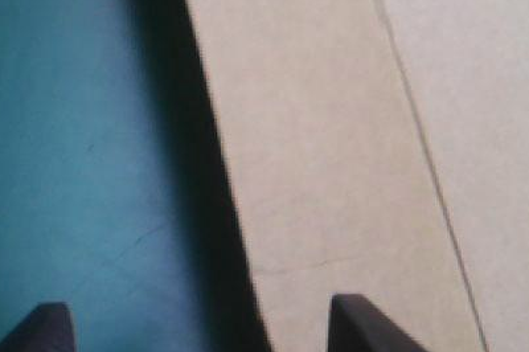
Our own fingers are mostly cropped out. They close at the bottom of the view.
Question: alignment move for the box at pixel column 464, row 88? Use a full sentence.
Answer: Pointing the fingers straight at the box at pixel column 464, row 88 calls for a shift of 0.105 m to the right and 0.012 m up.

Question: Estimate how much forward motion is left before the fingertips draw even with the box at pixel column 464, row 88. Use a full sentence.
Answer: The approach depth from the fingertips to the box at pixel column 464, row 88 is about 0.150 m.

